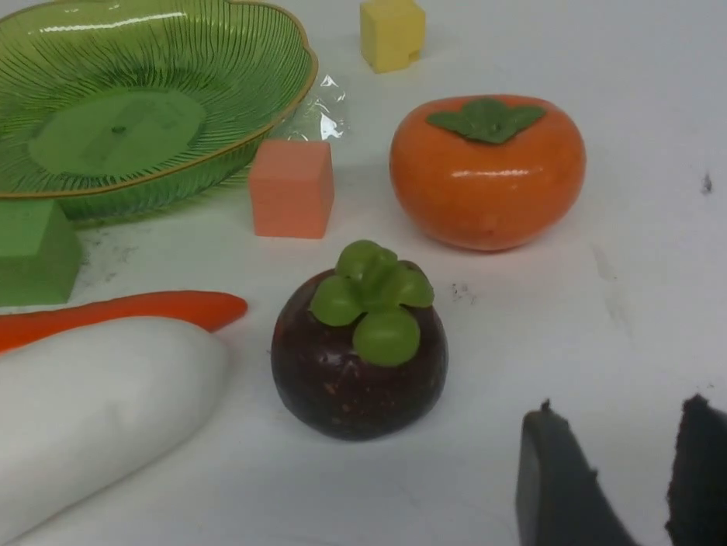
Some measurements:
Which way would a fan aimed from the fat white radish at the mangosteen push the air, left or right as seen by the camera?
1: left 2: right
-> 2
If the photo were rotated 180 degrees, which side of the fat white radish would the mangosteen be on, left or right?
1: right 2: left
-> 2
